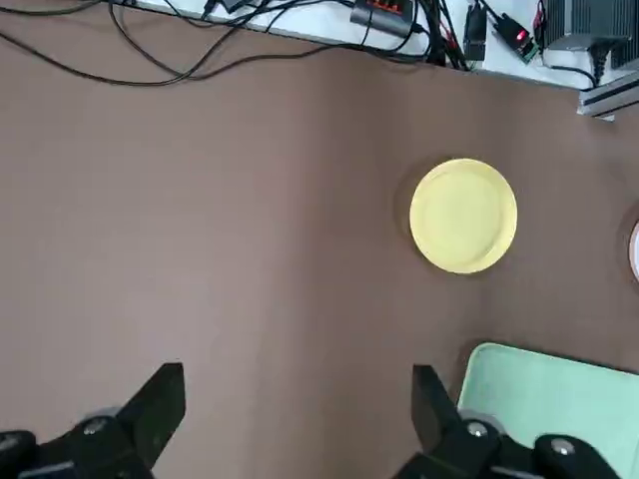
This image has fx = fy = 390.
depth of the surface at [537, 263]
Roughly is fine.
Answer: 67 cm
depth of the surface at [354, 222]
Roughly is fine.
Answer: 62 cm
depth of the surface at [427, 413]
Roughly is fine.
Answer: 12 cm
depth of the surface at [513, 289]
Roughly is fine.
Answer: 66 cm
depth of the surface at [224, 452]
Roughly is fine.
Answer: 61 cm
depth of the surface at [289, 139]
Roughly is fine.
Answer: 61 cm
